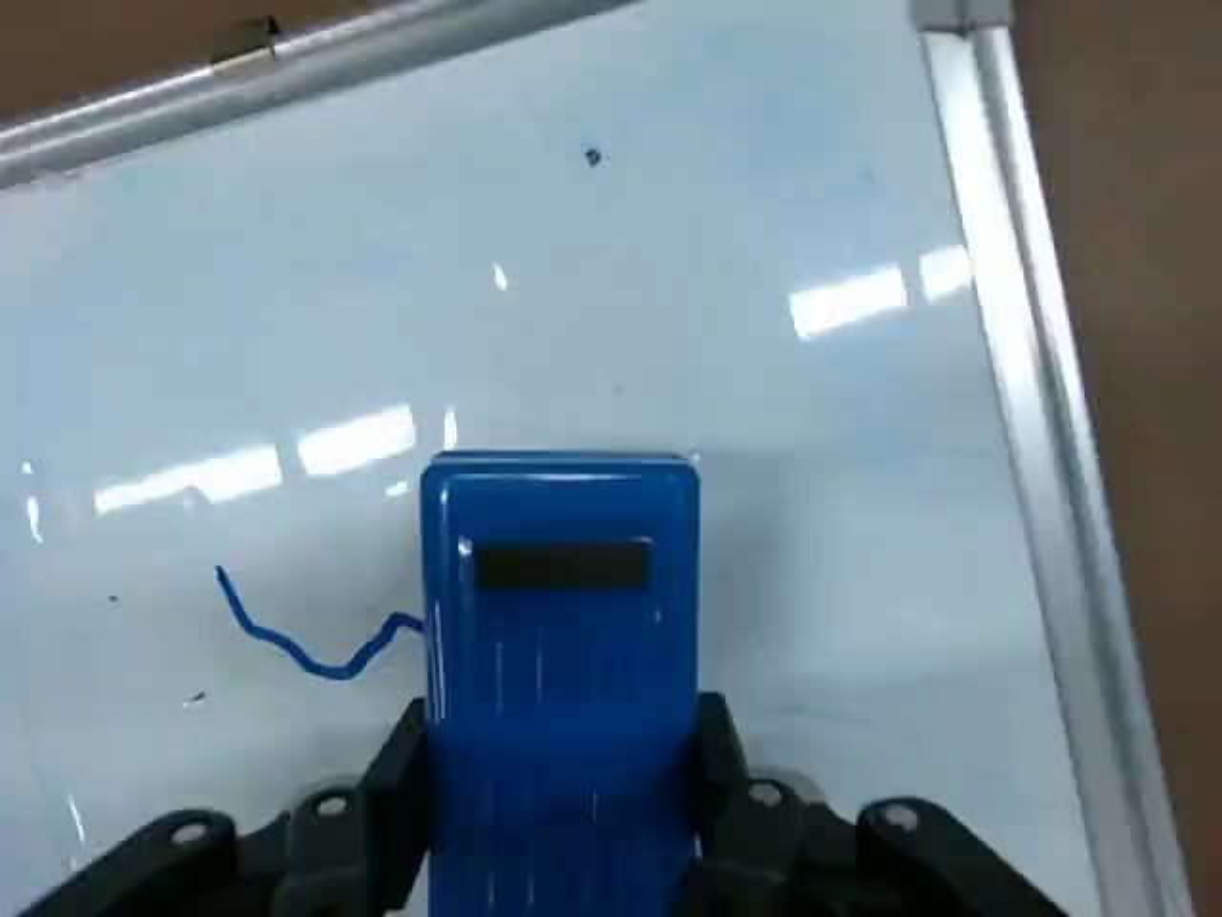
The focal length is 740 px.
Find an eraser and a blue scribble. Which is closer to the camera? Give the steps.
Eraser: pixel (558, 652), depth ≈ 13.0 cm
Blue scribble: pixel (335, 671), depth ≈ 18.9 cm
Comparison: 13.0 < 18.9
Closer to the camera: eraser
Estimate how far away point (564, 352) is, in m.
0.177
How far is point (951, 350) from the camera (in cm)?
16.4
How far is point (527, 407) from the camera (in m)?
0.179
